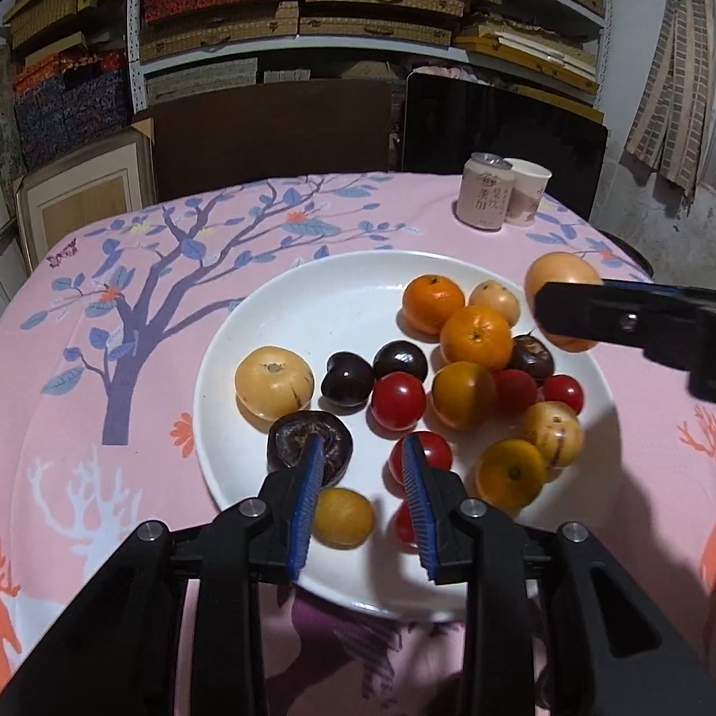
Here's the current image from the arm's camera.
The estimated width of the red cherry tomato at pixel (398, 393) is 2.9 centimetres.
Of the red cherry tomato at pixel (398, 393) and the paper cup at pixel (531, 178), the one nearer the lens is the red cherry tomato.
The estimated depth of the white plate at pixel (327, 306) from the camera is 25.1 centimetres.
